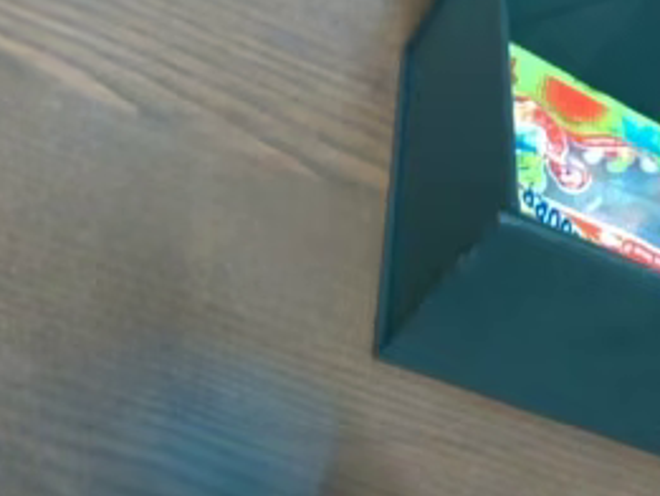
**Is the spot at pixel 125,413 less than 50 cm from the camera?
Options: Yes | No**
Yes

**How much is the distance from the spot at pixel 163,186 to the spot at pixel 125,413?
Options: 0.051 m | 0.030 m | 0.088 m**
0.088 m

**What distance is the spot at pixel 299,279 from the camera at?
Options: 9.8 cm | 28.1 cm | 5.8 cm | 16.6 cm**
28.1 cm

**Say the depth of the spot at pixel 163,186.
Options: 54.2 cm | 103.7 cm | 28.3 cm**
28.3 cm

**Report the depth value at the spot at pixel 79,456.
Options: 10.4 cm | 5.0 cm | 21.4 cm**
21.4 cm

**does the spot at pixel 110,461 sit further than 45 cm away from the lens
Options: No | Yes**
No

